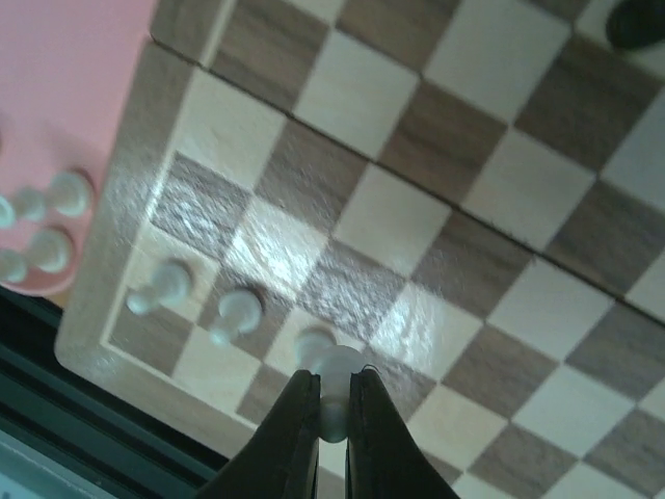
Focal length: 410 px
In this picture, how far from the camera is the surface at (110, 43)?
around 6.1 inches
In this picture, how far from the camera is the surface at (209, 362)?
around 6.5 inches
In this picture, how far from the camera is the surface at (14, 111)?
around 6.7 inches
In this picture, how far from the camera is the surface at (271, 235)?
around 5.7 inches
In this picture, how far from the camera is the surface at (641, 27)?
around 4.0 inches
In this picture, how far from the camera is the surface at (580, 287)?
around 5.2 inches
